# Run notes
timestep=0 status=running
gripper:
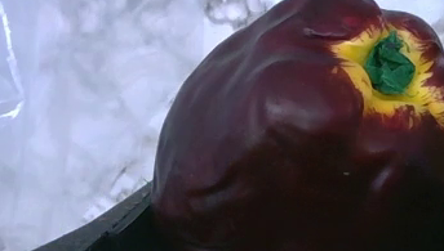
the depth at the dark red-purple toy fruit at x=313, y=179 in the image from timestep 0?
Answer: Around 9.2 centimetres
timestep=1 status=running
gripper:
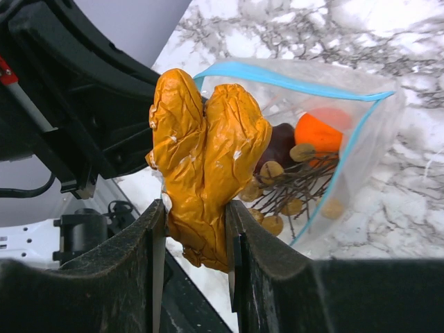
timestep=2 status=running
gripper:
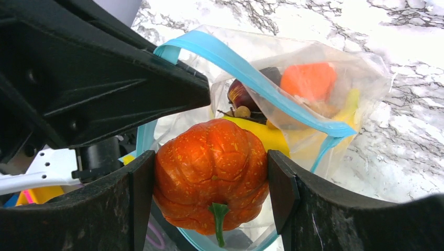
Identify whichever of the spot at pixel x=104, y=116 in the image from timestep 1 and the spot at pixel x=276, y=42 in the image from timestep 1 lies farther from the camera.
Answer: The spot at pixel x=276, y=42 in the image from timestep 1
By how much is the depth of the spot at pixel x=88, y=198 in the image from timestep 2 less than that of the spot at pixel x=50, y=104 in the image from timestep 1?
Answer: 6.5 centimetres
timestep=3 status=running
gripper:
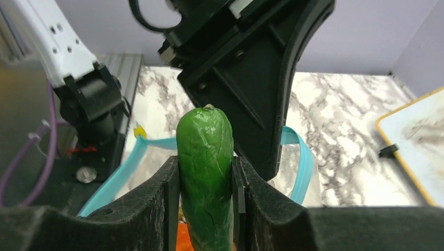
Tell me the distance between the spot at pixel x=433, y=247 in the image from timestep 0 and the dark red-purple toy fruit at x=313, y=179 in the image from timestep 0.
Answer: Around 3.1 centimetres
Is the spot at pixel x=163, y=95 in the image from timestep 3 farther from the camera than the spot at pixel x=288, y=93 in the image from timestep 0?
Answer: Yes
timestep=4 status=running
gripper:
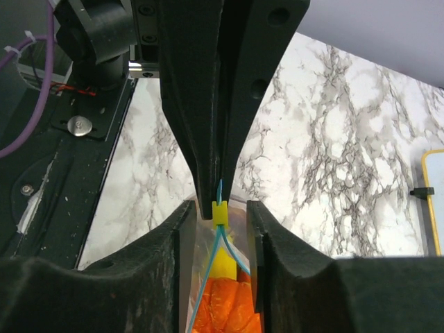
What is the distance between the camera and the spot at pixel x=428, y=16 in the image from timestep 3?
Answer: Around 66.8 centimetres
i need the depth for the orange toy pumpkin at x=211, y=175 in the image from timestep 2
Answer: Around 12.0 centimetres
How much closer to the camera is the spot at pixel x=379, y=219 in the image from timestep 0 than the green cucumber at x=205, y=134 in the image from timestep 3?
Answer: 2.8 centimetres
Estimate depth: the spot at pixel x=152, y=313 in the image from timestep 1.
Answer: Around 10.6 centimetres
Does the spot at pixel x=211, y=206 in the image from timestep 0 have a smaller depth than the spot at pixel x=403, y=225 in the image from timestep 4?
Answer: Yes
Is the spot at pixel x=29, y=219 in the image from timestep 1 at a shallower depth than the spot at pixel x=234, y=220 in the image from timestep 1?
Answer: No
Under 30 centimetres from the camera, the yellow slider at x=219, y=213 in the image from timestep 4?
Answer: Yes
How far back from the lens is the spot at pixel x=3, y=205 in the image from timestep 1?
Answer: Around 62.3 centimetres
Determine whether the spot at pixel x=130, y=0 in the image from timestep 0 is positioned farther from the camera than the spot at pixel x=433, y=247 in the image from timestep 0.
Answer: Yes
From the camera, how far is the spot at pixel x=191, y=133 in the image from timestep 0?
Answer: Around 10.7 centimetres
